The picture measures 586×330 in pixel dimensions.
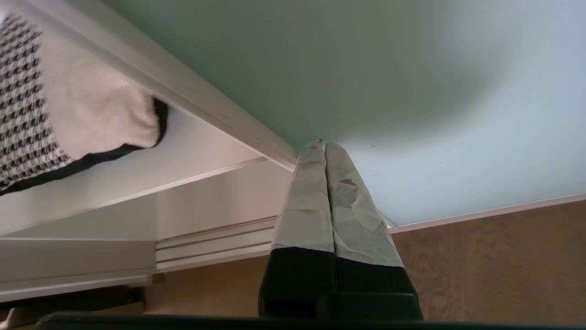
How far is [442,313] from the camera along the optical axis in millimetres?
756

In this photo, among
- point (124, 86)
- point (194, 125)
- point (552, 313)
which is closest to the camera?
point (124, 86)

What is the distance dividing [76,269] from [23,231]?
170 millimetres

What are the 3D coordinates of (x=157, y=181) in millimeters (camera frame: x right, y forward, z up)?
(-221, 470, -24)

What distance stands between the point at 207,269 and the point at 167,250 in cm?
14.9

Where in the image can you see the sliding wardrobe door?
[412, 91]

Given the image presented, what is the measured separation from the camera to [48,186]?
558mm

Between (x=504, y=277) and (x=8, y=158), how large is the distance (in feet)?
3.495

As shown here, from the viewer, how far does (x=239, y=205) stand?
0.949 m

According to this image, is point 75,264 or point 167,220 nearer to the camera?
point 75,264

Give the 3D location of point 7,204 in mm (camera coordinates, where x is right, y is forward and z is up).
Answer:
(-584, 592, -77)

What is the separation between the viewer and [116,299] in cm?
100.8

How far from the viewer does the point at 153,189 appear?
1.560 ft

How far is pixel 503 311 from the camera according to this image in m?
0.718

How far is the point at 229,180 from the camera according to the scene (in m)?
0.984

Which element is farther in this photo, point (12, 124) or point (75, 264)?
point (75, 264)

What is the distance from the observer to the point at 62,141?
0.419 metres

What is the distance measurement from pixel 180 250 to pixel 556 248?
106.8 centimetres
